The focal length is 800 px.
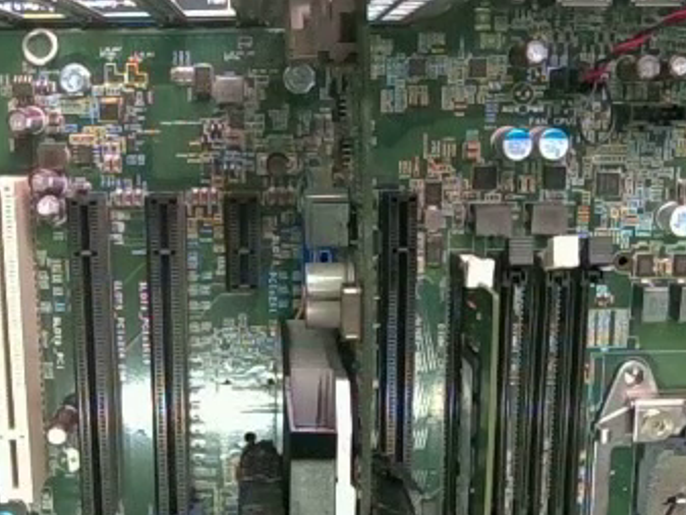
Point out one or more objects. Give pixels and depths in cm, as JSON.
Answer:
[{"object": "gpu", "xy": [320, 491], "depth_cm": 13.7}]

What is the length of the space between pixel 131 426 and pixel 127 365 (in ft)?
0.057

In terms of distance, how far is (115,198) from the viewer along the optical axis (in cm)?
20.9

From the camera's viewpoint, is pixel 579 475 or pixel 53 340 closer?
pixel 53 340

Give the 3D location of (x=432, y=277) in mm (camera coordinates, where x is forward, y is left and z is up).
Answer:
(219, -24, -5)

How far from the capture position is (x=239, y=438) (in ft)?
0.732

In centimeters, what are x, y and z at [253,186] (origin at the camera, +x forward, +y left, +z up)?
(21.2, 2.4, 1.9)

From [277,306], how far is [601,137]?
0.319ft

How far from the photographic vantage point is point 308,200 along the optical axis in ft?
0.673

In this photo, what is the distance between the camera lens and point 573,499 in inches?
9.23

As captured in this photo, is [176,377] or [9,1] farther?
[176,377]

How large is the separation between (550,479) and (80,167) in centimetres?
15.6

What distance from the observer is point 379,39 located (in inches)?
8.17

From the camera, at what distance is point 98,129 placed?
20.5 cm

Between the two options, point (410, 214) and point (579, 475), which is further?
point (579, 475)

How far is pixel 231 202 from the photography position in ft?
0.677

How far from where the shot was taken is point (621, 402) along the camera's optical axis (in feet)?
0.757
